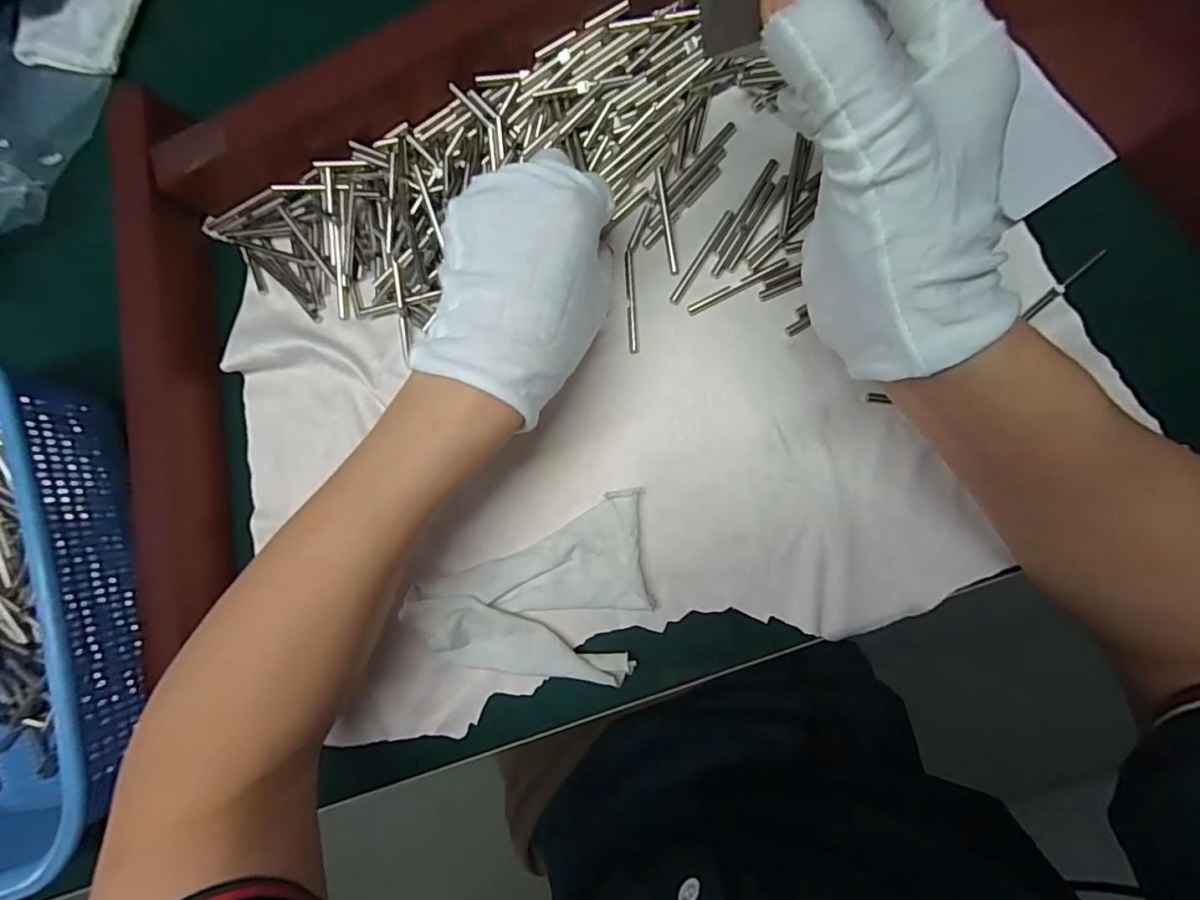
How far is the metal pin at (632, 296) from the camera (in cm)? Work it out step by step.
Endpoints: (628, 251), (634, 354)
True span ~ 5.4 cm
Span in the image = sqrt((634 - 628)**2 + (354 - 251)**2) = 103 px
Focal length ~ 510 px
Depth = focal length * true span / span in the image = 510 * 5.4 / 103 = 26.7 cm
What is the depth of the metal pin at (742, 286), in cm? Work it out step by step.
Endpoints: (686, 310), (797, 264)
True span ~ 6.2 cm
Span in the image = sqrt((797 - 686)**2 + (310 - 264)**2) = 120 px
Depth = focal length * true span / span in the image = 510 * 6.2 / 120 = 26.4 cm
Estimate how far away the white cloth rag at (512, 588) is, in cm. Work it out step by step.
Endpoints: (400, 614), (640, 498)
True span ~ 14.1 cm
Span in the image = sqrt((640 - 400)**2 + (614 - 498)**2) = 267 px
Depth = focal length * true span / span in the image = 510 * 14.1 / 267 = 26.9 cm
